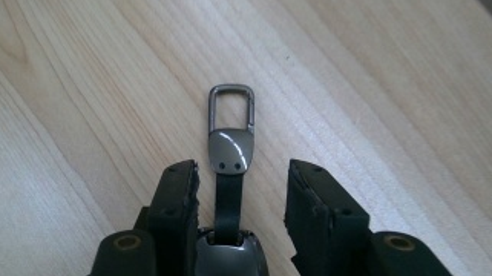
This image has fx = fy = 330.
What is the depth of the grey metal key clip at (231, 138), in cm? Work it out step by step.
True size ≈ 4.2 cm
Edges: (231, 85), (231, 174)
Apparent size = 174 - 85 = 89 px
Depth = focal length × true size / apparent size = 330 × 4.2 / 89 = 15.6 cm
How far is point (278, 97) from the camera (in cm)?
15.8
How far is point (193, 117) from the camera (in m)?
0.160
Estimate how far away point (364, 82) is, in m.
0.157
